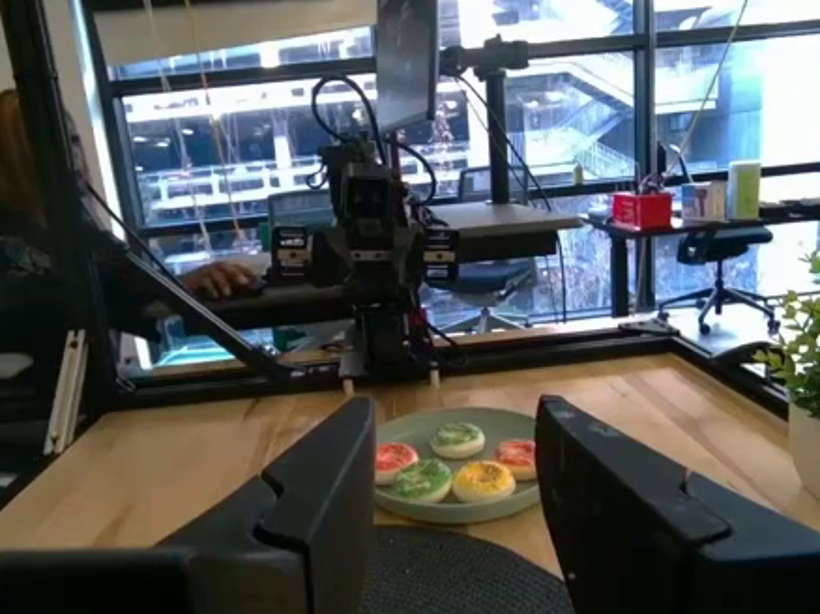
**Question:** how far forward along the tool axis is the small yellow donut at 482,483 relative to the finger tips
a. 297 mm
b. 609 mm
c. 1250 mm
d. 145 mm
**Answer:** a.

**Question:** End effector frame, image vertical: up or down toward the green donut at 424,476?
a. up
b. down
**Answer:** b.

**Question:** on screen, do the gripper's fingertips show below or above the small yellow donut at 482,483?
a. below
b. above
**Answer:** b.

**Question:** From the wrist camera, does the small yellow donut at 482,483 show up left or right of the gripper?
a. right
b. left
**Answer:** a.

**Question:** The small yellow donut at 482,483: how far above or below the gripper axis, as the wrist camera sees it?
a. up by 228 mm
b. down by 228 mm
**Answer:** b.

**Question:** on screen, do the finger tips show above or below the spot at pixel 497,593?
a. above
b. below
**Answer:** a.

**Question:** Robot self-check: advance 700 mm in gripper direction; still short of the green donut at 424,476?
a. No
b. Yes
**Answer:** a.

